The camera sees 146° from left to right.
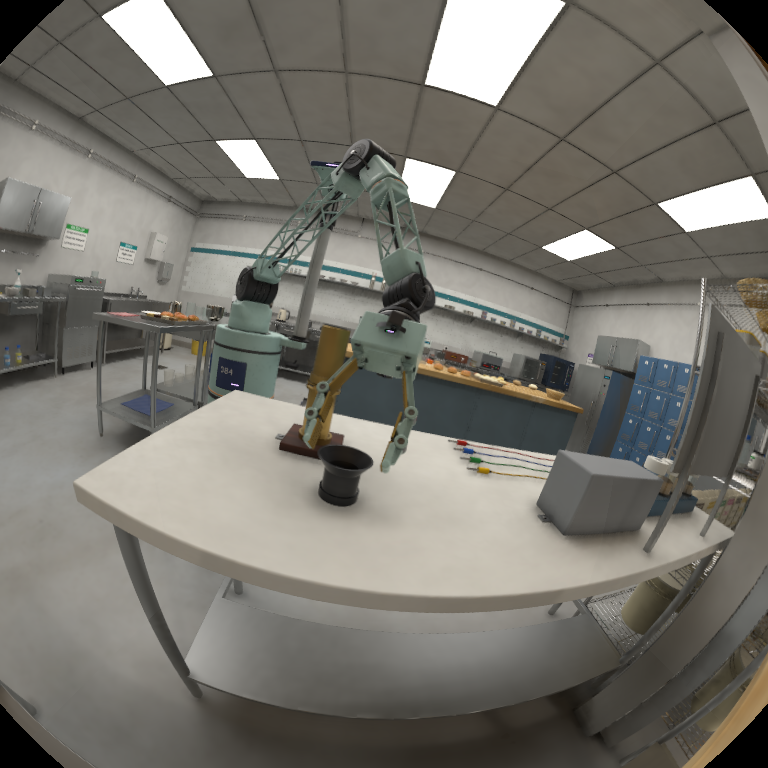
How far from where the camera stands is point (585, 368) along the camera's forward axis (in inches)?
154.71

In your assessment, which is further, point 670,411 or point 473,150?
point 670,411

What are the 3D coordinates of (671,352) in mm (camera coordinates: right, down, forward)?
(4076, -447, 2867)

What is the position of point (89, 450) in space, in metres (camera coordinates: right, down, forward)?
(-1.993, 0.450, 1.304)

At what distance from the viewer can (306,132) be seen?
2.364 meters

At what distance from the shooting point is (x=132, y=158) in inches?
93.64

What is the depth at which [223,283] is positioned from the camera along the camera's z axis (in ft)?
16.484

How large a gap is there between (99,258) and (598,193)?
20.456ft

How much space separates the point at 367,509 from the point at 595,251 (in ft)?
15.498

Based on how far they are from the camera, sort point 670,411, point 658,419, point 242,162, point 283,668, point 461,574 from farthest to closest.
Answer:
point 242,162
point 658,419
point 670,411
point 283,668
point 461,574

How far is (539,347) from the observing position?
5.557m

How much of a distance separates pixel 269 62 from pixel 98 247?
134.49 inches

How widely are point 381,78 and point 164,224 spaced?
458.5 centimetres

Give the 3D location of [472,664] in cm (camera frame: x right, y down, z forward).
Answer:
(28.7, 90.8, 64.3)

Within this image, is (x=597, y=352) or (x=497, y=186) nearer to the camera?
(x=497, y=186)

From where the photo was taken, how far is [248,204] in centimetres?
475.2

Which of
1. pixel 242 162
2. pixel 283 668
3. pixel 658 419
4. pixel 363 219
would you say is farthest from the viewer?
pixel 363 219

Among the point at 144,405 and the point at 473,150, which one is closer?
the point at 144,405

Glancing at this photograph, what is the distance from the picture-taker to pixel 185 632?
636 mm

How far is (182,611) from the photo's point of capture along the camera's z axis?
0.716 m

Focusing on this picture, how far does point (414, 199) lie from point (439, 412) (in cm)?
311.8

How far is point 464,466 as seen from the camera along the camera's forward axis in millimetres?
690

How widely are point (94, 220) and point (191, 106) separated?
2.119 metres
